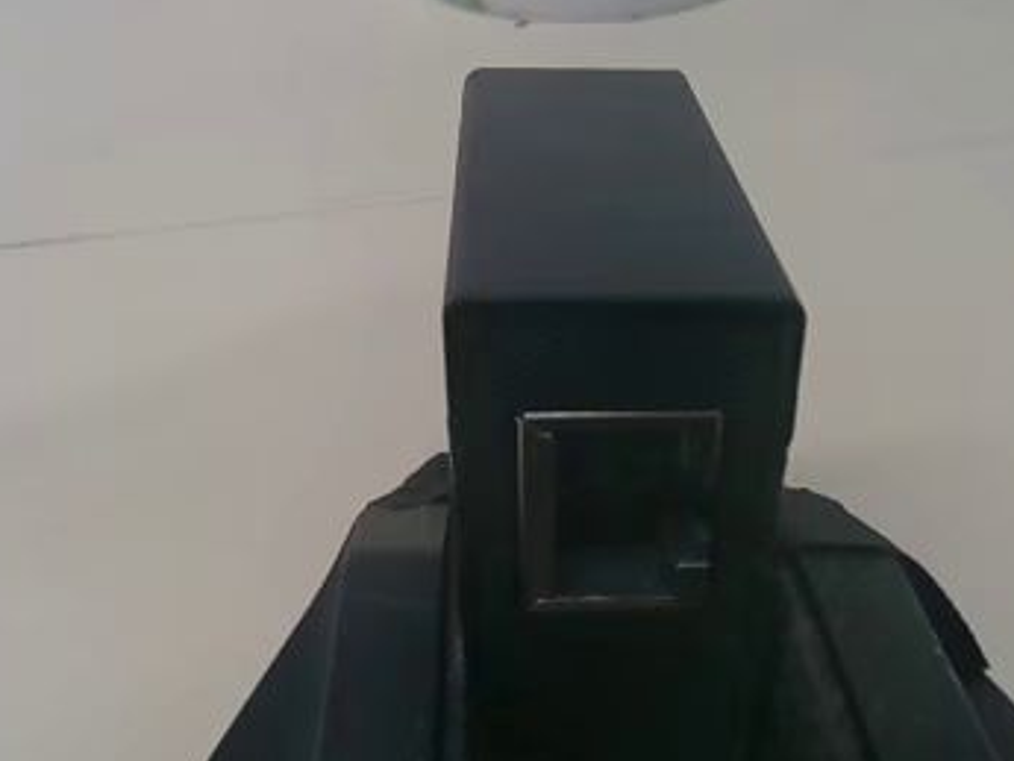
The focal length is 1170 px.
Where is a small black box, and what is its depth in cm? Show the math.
Pixel: (624, 318)
Edge pixels: (457, 517), (777, 517)
Span in pixels = 777 - 457 = 320 px
Actual span ≈ 1.9 cm
Depth = focal length × actual span / span in pixels = 1170 × 1.9 / 320 = 6.9 cm
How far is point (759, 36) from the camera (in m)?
0.27
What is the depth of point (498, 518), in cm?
7.0
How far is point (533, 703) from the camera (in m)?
0.07
